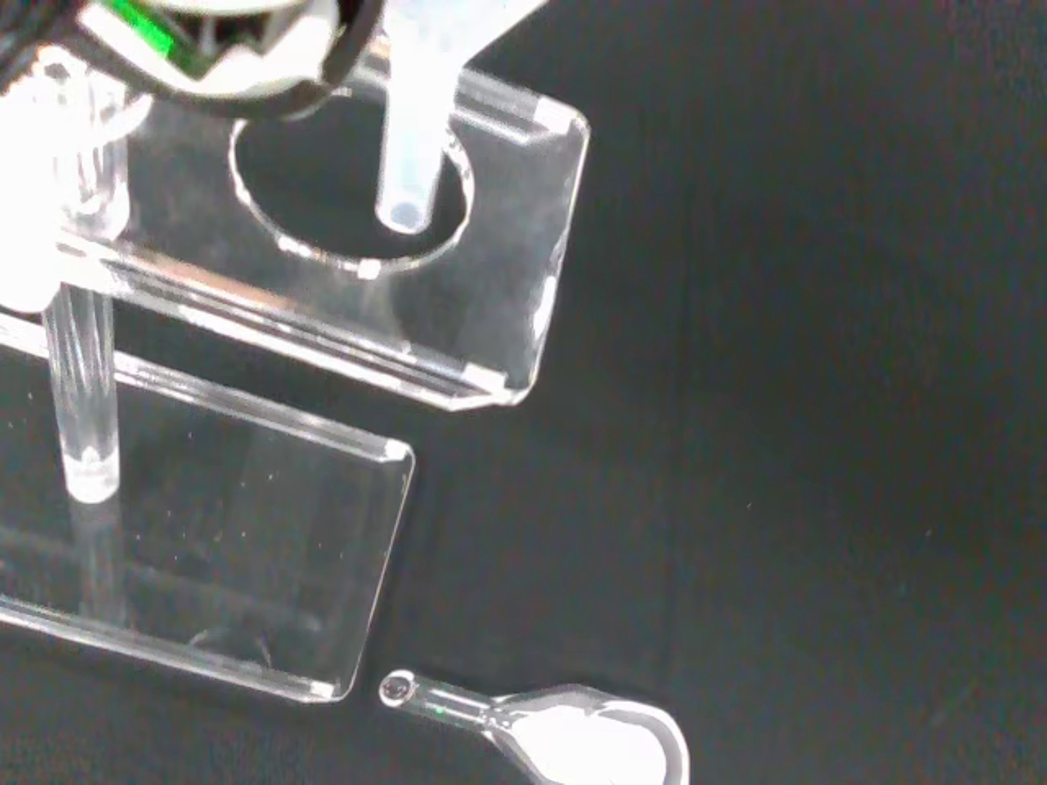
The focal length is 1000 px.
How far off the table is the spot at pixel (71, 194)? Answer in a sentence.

Relative to the table, the height of the spot at pixel (71, 194) is 17.8 centimeters.

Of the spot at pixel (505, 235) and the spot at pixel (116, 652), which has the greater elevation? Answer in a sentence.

Of the spot at pixel (505, 235) and the spot at pixel (116, 652), the spot at pixel (505, 235) is higher.

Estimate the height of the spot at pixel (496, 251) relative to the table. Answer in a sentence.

Relative to the table, the height of the spot at pixel (496, 251) is 18.5 centimeters.

